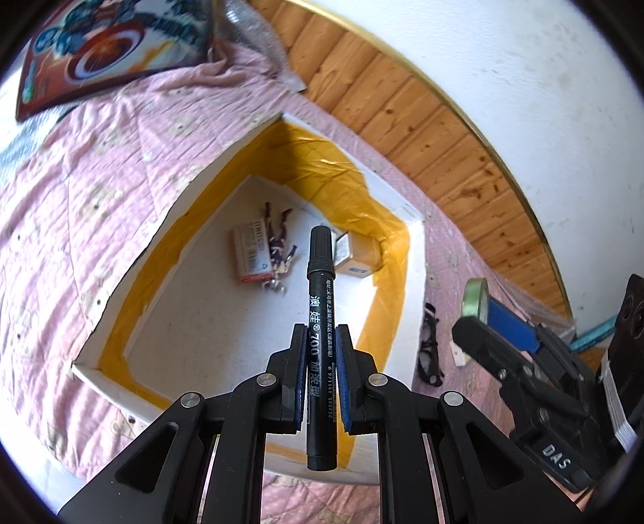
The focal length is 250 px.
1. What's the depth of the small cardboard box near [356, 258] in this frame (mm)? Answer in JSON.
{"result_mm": 314}
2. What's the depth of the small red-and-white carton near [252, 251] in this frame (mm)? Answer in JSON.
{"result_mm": 269}
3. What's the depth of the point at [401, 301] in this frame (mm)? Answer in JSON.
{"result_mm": 258}
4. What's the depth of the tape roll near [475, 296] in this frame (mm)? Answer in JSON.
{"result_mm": 117}
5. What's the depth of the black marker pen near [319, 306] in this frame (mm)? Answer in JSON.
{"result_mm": 124}
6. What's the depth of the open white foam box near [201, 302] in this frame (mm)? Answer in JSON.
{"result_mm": 238}
